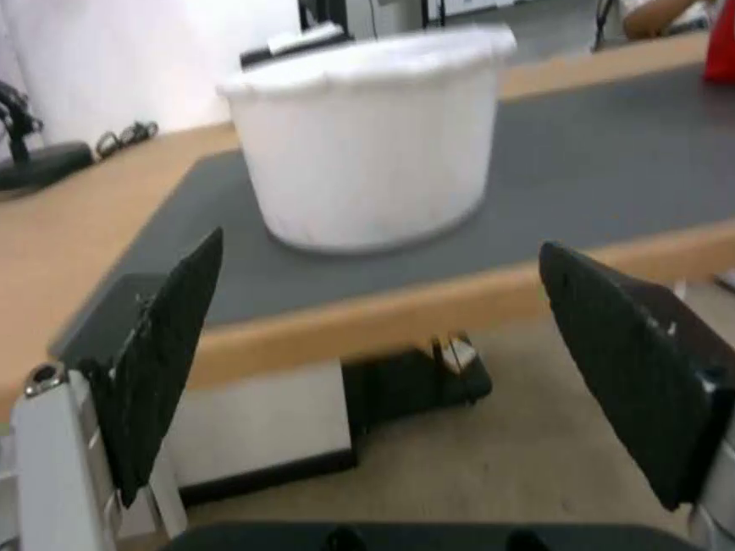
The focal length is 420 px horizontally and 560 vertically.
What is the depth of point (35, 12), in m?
0.755
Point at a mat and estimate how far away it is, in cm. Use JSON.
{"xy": [602, 161], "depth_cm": 37.7}
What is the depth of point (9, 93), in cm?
63.7
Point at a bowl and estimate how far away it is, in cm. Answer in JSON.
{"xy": [370, 147], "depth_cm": 26.0}
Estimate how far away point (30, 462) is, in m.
0.064
